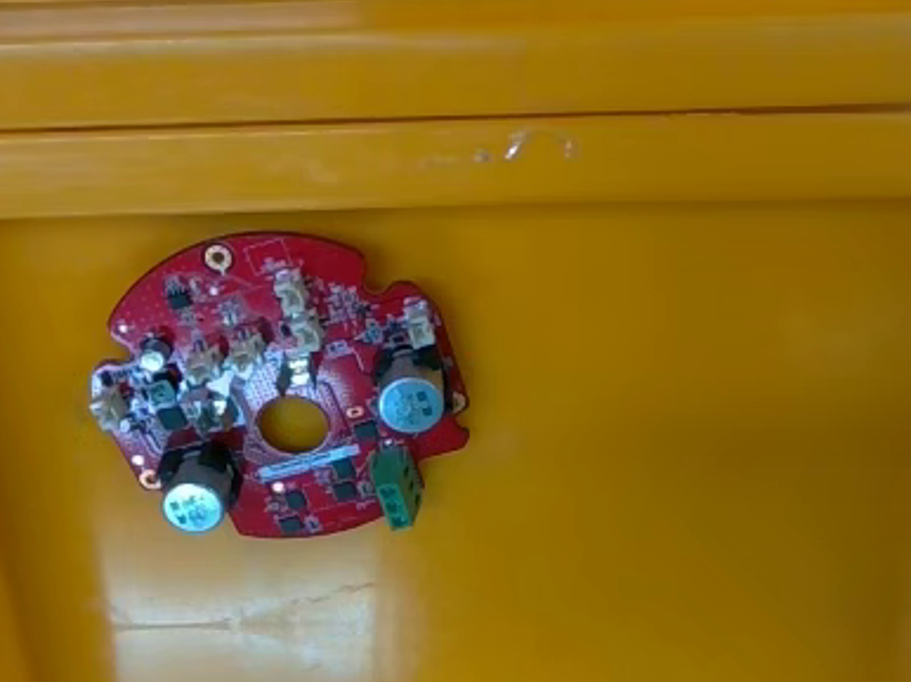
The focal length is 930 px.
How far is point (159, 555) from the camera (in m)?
0.266
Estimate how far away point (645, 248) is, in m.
0.232
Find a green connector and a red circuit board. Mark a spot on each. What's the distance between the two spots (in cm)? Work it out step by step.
Green connector: pixel (395, 477), depth: about 23.8 cm
Red circuit board: pixel (218, 300), depth: about 22.4 cm
Difference in the image plane: about 6.1 cm
Depth difference = 23.8 - 22.4 = 1.4 cm
Total distance = sqrt(difference in the image plane^2 + depth difference^2) = sqrt(6.1^2 + 1.4^2) = 6.3 cm
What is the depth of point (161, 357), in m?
0.226
